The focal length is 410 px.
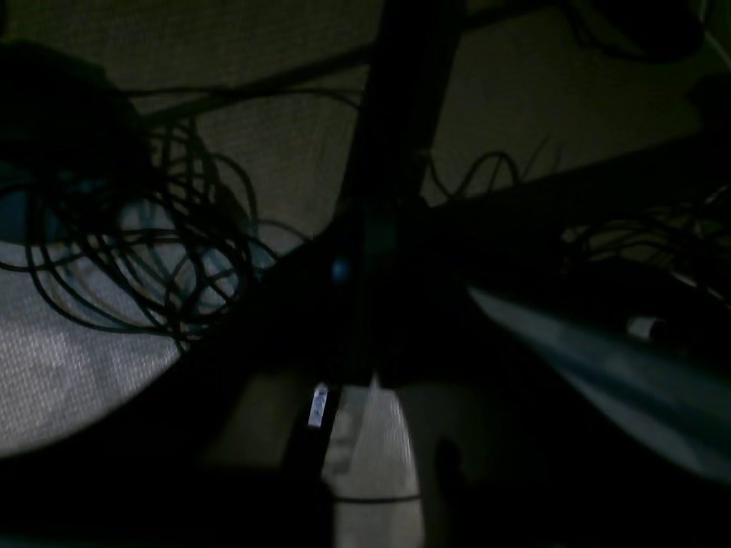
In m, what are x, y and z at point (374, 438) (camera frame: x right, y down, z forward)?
(0.016, 0.305, 0.764)

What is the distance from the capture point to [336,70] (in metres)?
0.664

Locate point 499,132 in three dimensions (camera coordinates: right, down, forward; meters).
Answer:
(0.227, -0.240, 0.703)

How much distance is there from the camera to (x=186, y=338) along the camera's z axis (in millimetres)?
648

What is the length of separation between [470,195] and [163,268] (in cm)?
50.7

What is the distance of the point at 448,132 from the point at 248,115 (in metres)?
0.320

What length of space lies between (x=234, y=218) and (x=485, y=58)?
1.601 feet

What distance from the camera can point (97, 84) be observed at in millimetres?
589

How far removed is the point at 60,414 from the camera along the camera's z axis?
629mm

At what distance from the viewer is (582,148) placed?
2.425 feet

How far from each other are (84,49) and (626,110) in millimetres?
889

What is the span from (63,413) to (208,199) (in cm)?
39.6

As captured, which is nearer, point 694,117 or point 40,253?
point 40,253

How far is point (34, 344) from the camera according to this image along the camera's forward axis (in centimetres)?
61.1

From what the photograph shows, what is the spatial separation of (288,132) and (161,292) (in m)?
0.318

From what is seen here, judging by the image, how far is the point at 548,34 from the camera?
2.321ft

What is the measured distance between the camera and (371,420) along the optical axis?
761 mm

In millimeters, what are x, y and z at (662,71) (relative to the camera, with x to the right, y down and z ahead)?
(554, -378, 764)

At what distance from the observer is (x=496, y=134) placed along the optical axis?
70.2 centimetres
